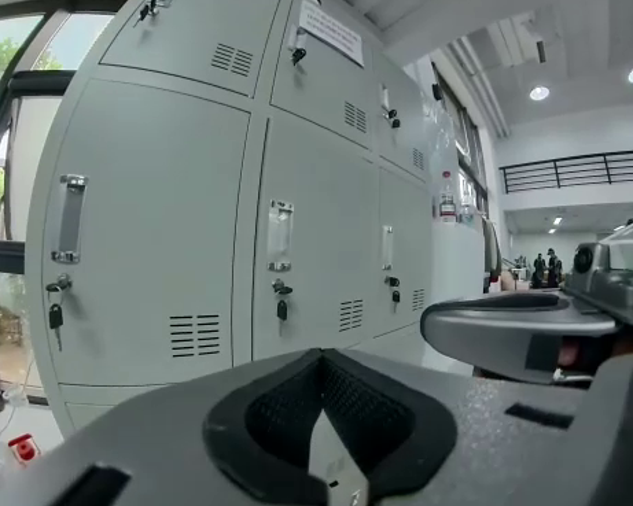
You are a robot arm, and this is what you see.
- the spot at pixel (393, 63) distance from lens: 55.1 centimetres
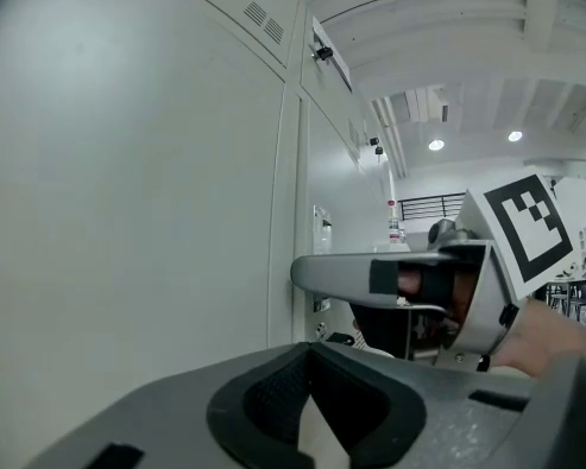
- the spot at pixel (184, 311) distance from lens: 8.2 centimetres
